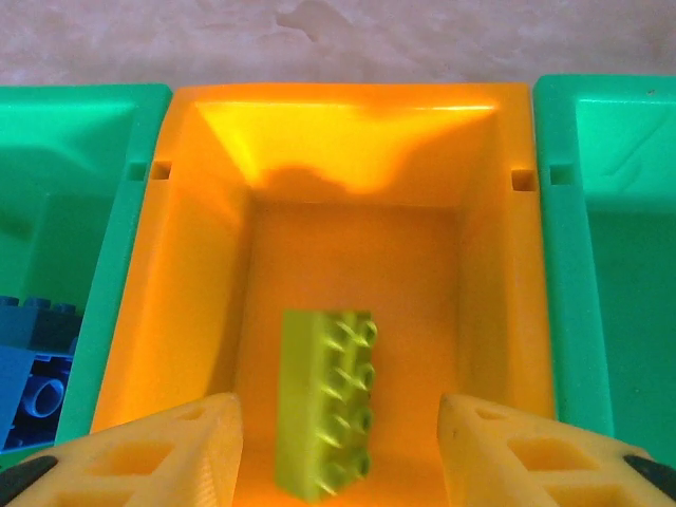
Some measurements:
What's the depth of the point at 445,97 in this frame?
The camera is 131 mm from the point at 445,97.

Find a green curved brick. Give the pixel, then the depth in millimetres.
I don't see a green curved brick.

